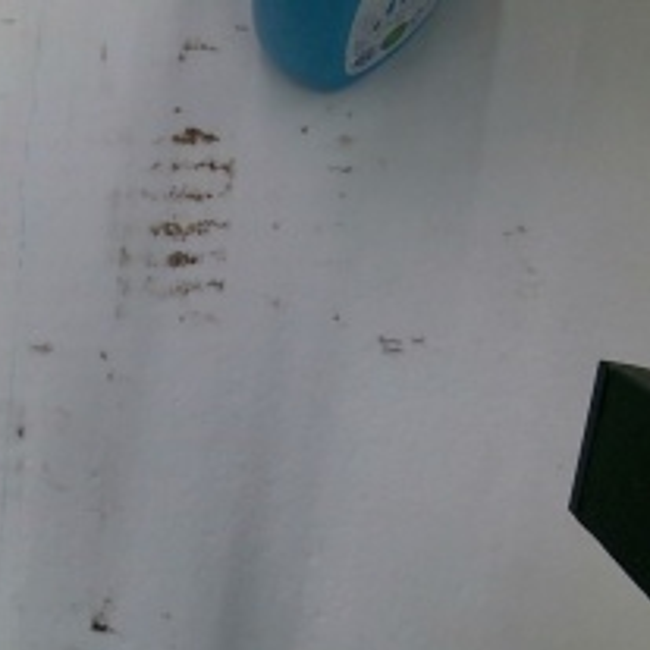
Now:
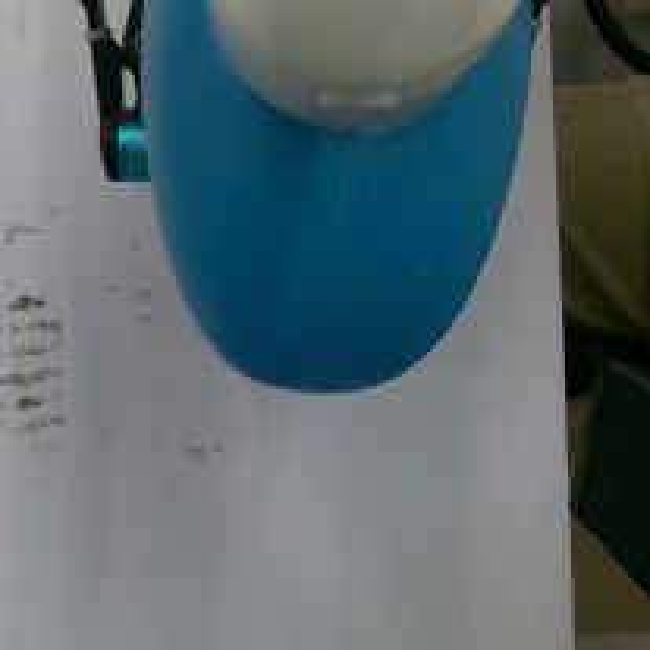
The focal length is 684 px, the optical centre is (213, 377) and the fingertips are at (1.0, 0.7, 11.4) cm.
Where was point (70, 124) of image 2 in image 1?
out of view
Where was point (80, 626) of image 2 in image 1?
[213, 548]
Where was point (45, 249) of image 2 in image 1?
[225, 73]
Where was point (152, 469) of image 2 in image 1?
[329, 358]
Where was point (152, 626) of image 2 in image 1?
[306, 558]
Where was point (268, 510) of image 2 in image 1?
[474, 427]
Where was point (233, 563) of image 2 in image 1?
[421, 490]
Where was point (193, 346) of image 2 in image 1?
[398, 213]
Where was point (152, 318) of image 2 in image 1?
[351, 171]
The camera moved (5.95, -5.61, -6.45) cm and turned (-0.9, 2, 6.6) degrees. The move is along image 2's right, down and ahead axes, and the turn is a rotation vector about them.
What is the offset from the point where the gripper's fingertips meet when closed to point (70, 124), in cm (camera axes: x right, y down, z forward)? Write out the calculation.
Same point in image 1: out of view, so can't triangulate
Estimated depth ≈ 31.1 cm
Right of the camera = (x - centre x) × depth / focal length = (70 - 213) × 31.1 / 684 = -6.5 cm
Down from the camera = (y - centre y) × depth / focal length = (124 - 377) × 31.1 / 684 = -11.5 cm
Offset = (right, down, depth) - fingertips = (-6.5, -11.5, 31.1) - (1.0, 0.7, 11.4) = (-7.5, -12.2, 19.7) cm
Would the fingertips close on that exact spot? no
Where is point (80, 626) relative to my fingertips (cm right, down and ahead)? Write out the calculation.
Same point in image 1: (213, 548)
Lens distortion: small
Without the rotation = (213, 548) rotated by (0.9, -2, -6.6) degrees = (208, 537)
Parallax in x = 208 - 80 = 128 px
Pixels from centre = 208 - 213 = -5 px
Depth = (focal length × move right - pixels from centre × move ahead) / parallax = (684 × 5.95 - (-5) × (-6.45)) / 128 = (4069.8 - 32.25) / 128 = 4037.55 / 128 = 31.5 cm
Right of the camera = (x - centre x) × depth / focal length = (80 - 213) × 31.5 / 684 = -6.1 cm
Down from the camera = (y - centre y) × depth / focal length = (626 - 377) × 31.5 / 684 = 11.5 cm
Offset = (right, down, depth) - fingertips = (-6.1, 11.5, 31.5) - (1.0, 0.7, 11.4) = (-7.1, 10.8, 20.1) cm
Would the fingertips close on that exact spot? no
